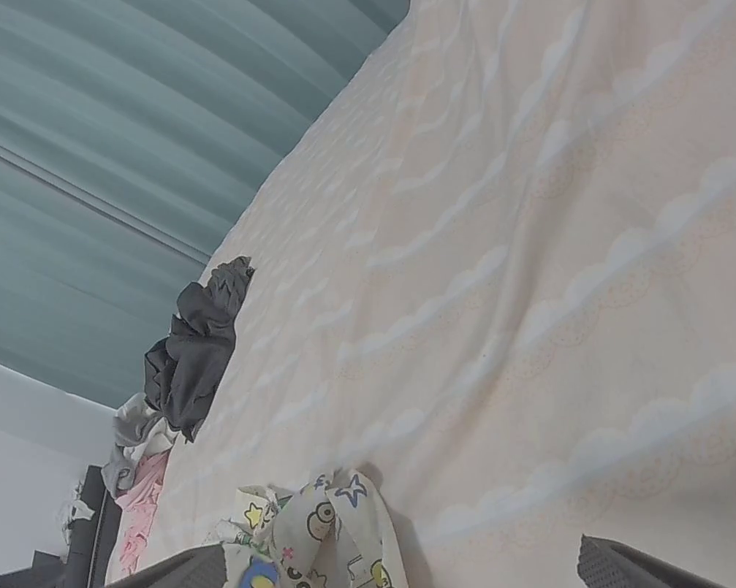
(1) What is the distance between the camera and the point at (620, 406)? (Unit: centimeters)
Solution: ~13.3 cm
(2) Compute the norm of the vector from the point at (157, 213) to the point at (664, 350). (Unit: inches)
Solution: ~73.0 in
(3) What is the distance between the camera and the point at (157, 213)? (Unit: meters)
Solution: ~1.594 m
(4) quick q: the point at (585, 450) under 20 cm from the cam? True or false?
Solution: True
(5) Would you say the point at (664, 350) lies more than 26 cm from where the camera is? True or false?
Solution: False
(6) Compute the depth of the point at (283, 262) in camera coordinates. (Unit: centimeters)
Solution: ~62.2 cm
